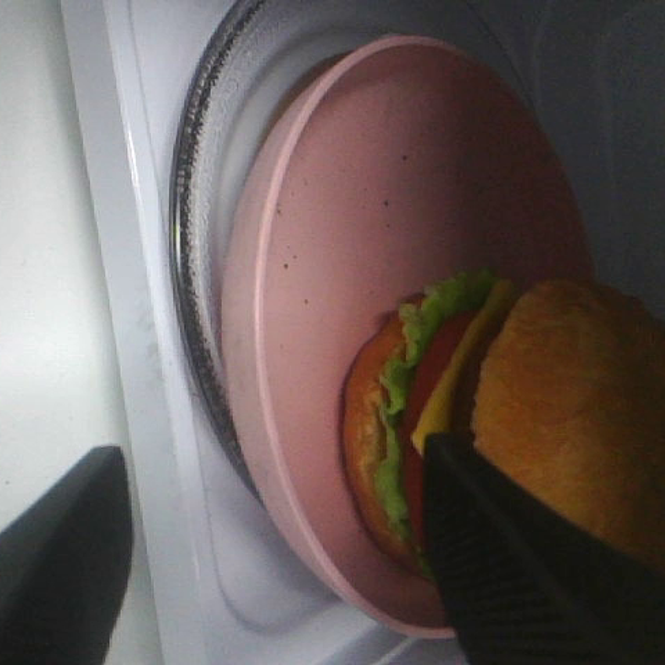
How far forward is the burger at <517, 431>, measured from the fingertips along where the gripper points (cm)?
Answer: around 7.9 centimetres
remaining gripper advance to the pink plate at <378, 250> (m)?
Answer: around 0.169 metres
